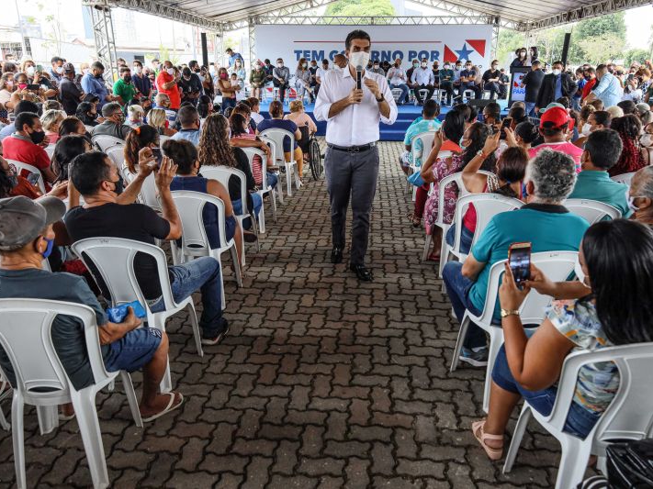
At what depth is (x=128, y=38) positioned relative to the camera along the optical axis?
164 ft

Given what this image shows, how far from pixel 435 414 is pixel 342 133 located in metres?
2.22

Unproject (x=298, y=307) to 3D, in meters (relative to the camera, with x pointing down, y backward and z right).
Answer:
(0.48, -3.48, -0.21)

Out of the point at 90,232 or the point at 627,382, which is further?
the point at 90,232

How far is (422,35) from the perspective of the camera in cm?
1858

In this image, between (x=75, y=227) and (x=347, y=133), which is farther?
(x=347, y=133)

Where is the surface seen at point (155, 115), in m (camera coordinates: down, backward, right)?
(-1.55, -5.57, -2.04)

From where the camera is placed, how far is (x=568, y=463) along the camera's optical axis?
164 cm

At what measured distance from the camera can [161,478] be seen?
2012 millimetres

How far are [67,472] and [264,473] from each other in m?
0.86

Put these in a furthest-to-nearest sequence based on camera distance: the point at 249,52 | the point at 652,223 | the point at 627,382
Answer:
the point at 249,52 → the point at 652,223 → the point at 627,382

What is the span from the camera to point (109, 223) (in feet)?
7.58

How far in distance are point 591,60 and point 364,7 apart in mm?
23156

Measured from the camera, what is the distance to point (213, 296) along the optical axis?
2.98 metres

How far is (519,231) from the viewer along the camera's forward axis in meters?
2.09

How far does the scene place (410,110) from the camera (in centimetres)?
1327

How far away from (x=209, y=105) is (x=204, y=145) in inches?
138

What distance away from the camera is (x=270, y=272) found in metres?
4.08

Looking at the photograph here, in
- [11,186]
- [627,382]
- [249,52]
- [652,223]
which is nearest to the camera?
[627,382]

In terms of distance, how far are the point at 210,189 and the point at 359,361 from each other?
1600 mm

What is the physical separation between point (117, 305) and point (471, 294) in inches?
72.9

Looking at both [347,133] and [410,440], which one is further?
[347,133]

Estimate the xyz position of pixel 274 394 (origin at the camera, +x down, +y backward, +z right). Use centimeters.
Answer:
(82, -254, -29)
